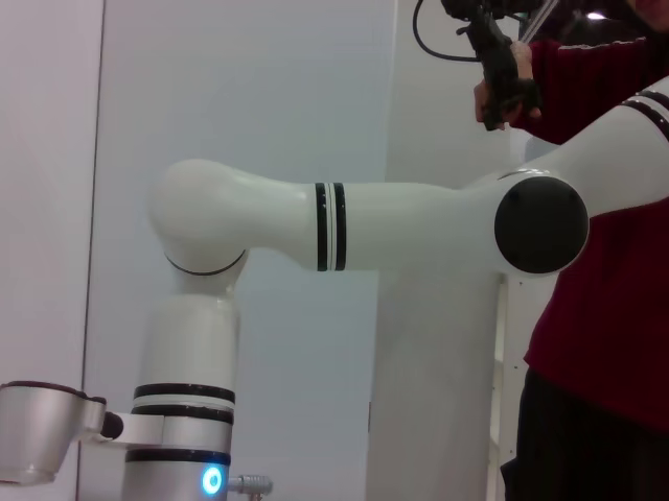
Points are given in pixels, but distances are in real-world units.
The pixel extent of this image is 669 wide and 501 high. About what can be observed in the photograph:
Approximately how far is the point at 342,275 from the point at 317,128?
0.674ft

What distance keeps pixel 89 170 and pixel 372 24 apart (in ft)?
1.43

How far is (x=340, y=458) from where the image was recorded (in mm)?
875

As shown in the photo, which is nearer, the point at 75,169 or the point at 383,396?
the point at 75,169

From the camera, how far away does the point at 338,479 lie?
2.869ft

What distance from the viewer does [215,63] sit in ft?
2.88

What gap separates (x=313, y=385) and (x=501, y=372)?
1.20 meters

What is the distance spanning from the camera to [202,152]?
875mm

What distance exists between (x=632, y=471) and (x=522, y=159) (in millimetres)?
1289

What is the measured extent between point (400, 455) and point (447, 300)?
50.3 centimetres

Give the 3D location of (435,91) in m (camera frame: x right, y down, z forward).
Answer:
(0.344, -0.520, 2.043)

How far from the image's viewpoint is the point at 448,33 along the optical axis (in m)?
2.04

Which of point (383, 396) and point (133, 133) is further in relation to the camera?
point (383, 396)

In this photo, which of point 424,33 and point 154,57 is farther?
point 424,33

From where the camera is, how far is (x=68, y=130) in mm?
813

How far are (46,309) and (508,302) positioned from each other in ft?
4.80

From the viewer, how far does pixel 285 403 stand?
0.87m

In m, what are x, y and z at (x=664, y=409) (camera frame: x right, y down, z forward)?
(0.472, 0.220, 0.902)

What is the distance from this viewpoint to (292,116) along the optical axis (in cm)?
87.8

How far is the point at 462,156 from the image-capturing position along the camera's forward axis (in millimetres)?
2029

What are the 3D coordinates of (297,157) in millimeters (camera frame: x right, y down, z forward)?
(-42, -133, 877)
